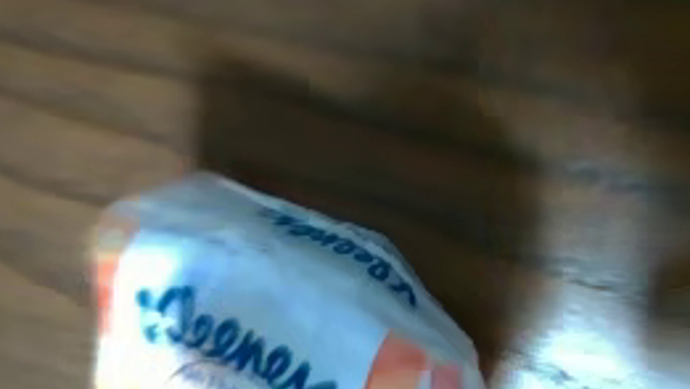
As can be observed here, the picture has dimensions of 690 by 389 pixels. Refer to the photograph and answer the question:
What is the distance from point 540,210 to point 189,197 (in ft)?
0.155

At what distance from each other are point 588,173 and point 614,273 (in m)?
0.014

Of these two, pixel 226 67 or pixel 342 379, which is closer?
pixel 342 379

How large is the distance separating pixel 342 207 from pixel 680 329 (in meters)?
0.049

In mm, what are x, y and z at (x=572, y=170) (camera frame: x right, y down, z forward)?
(29, -3, 113)

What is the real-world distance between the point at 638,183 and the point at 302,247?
0.043 meters

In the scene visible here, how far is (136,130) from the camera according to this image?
13.9 cm

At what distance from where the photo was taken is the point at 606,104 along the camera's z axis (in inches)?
4.30

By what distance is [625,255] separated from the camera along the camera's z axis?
0.369 ft

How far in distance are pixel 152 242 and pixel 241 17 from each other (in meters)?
0.039

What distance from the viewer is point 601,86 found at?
4.29 inches

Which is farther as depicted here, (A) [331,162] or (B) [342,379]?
(A) [331,162]

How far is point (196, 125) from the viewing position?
13.4 cm

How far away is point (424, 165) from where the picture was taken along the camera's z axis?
0.121 metres

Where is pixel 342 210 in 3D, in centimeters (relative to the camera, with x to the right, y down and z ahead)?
(-0.1, 0.3, 12.7)

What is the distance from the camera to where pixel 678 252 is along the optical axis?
0.360 feet

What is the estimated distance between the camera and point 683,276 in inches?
4.33

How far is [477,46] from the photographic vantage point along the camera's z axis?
4.48 inches

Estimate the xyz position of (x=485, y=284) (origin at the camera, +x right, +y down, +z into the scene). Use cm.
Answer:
(2.0, 1.3, 12.1)
